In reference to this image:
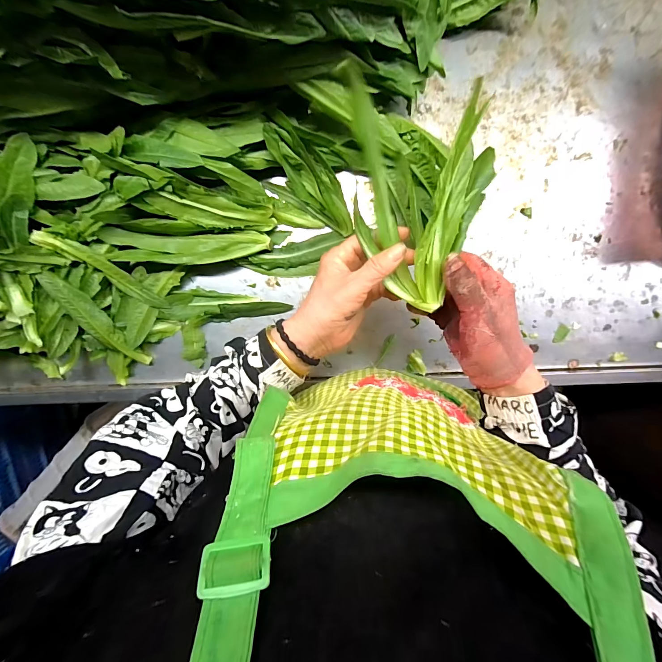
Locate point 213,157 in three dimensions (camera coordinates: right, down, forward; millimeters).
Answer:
(-135, -200, 376)

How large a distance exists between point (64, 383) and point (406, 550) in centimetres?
52.8

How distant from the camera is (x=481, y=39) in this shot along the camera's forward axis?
0.43 meters

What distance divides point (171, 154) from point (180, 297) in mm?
178

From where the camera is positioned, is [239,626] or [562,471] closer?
[239,626]

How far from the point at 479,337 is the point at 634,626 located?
193 millimetres

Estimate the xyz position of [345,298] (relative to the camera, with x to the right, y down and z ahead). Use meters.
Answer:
(0.013, -0.030, 0.295)

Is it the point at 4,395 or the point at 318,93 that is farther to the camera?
the point at 4,395

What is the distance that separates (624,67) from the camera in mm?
443

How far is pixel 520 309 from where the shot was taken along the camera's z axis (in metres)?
0.49

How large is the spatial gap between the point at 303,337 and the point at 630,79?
575 millimetres

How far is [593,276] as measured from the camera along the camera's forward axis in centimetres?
48.1

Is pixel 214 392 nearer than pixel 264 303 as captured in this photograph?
Yes

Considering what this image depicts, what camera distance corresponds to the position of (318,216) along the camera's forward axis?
0.45m

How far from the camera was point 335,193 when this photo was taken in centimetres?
43.0

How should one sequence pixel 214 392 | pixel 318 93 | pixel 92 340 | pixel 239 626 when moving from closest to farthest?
1. pixel 239 626
2. pixel 214 392
3. pixel 318 93
4. pixel 92 340

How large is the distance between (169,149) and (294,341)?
0.884 feet

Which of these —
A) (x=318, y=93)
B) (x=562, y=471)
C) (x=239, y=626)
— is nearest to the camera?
(x=239, y=626)

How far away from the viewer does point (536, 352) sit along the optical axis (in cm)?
49.2

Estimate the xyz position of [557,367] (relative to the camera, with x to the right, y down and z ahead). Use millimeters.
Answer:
(343, 55, 494)

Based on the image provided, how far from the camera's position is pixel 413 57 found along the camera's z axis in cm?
35.5

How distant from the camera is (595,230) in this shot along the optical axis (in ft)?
1.54

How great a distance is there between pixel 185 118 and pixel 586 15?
53.9 centimetres
